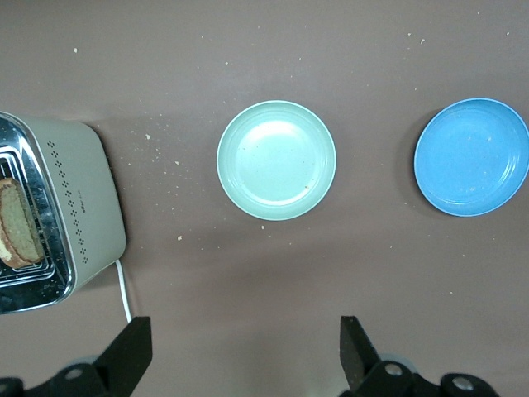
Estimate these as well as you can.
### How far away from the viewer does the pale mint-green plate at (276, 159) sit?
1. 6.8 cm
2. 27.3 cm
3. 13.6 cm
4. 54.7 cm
4

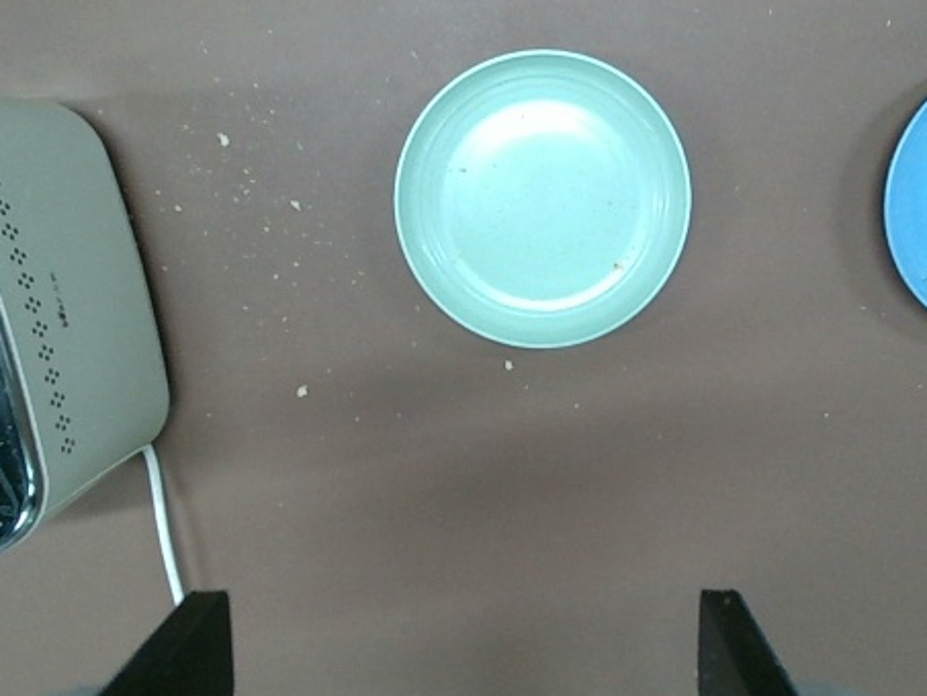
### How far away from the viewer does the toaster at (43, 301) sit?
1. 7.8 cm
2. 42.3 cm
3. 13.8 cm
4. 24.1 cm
2

